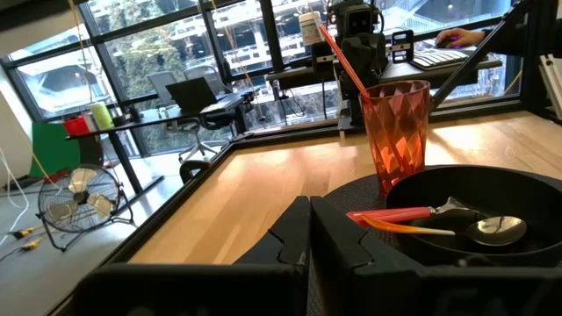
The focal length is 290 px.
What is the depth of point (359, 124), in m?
0.716
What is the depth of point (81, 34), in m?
3.361
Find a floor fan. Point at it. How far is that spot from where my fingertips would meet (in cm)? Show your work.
Where the fingertips would meet: pixel (309, 210), depth ≈ 11.0 cm
Floor fan: pixel (79, 201), depth ≈ 229.1 cm
Forward = object depth - fingertip depth = 229.1 - 11.0 = 218.1 cm
Right of the fingertips ≈ -167.4 cm
Down from the fingertips ≈ 31.3 cm
Straight-line distance = √(forward² + right² + down²) = √(218.1² + (-167.4)² + 31.3²) = 276.7 cm
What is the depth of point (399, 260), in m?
0.060
